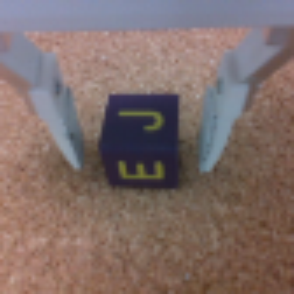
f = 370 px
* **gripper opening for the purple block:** 3.4 cm
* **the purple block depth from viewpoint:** 17.0 cm
